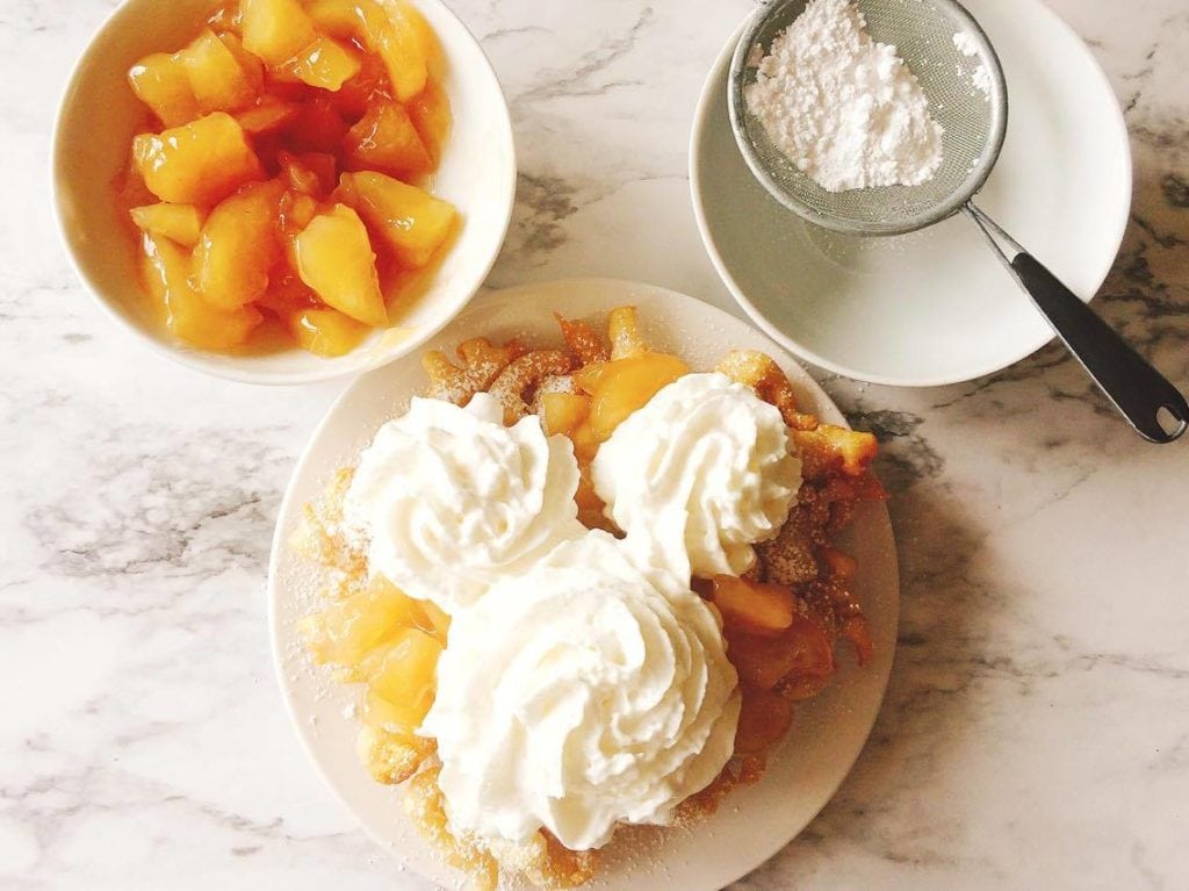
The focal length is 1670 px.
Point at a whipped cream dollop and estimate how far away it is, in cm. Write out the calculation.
Location: (581, 701)
Edges: (442, 791), (713, 612)
Span in the image = sqrt((713 - 442)^2 + (791 - 612)^2) = 325 px
Actual span ≈ 9.7 cm
Depth = focal length * actual span / span in the image = 1670 * 9.7 / 325 = 49.8 cm
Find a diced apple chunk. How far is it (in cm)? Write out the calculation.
Location: (239, 245)
Edges: (216, 304), (269, 180)
Span in the image = sqrt((269 - 216)^2 + (304 - 180)^2) = 135 px
Actual span ≈ 4.2 cm
Depth = focal length * actual span / span in the image = 1670 * 4.2 / 135 = 52.0 cm
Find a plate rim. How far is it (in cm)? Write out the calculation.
Location: (360, 382)
Edges: (265, 587), (893, 539)
Span in the image = sqrt((893 - 265)^2 + (587 - 539)^2) = 630 px
Actual span ≈ 21.1 cm
Depth = focal length * actual span / span in the image = 1670 * 21.1 / 630 = 55.9 cm
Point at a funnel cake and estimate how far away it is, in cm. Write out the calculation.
Location: (746, 602)
Edges: (337, 678), (874, 450)
Span in the image = sqrt((874 - 337)^2 + (678 - 450)^2) = 583 px
Actual span ≈ 18.9 cm
Depth = focal length * actual span / span in the image = 1670 * 18.9 / 583 = 54.1 cm
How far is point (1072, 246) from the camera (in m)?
0.55
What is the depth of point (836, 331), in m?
0.56
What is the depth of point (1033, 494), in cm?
59.0
